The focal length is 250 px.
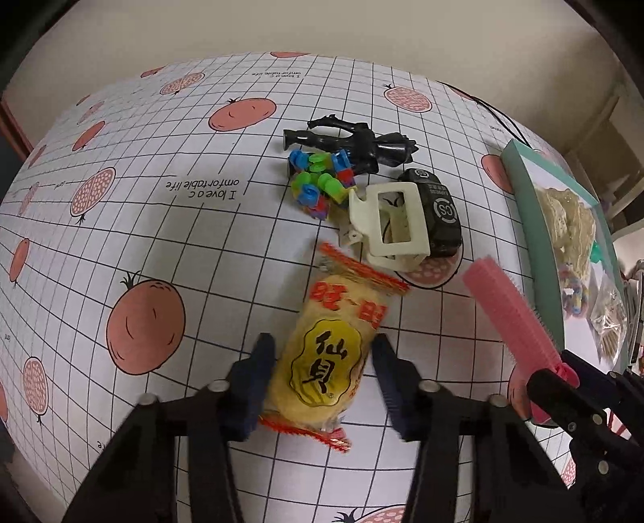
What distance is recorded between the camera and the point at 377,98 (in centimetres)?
22.7

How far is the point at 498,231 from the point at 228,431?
0.758ft

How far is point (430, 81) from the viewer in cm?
26.7

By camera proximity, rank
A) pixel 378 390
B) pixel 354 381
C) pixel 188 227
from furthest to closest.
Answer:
pixel 188 227 > pixel 378 390 > pixel 354 381

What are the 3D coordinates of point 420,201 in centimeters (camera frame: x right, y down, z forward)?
(6.0, -4.6, 13.6)

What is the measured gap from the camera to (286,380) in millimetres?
101

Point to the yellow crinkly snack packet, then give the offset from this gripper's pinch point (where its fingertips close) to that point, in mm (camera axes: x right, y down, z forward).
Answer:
(330, 362), offset (4, 3, -26)

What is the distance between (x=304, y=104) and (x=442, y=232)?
0.193 metres

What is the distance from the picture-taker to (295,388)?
9.9 cm

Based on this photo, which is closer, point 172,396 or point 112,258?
point 172,396

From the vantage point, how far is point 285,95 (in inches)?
8.54

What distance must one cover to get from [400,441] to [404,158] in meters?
0.197

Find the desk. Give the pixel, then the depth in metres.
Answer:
(169, 241), 0.149 metres

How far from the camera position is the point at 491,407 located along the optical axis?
61 mm

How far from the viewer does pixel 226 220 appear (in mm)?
157

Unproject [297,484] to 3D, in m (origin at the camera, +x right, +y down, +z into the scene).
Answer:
(-0.014, 0.118, 0.103)

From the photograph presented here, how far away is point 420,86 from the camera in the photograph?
10.05 inches

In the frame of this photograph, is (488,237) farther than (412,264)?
Yes

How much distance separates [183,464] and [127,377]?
66 mm
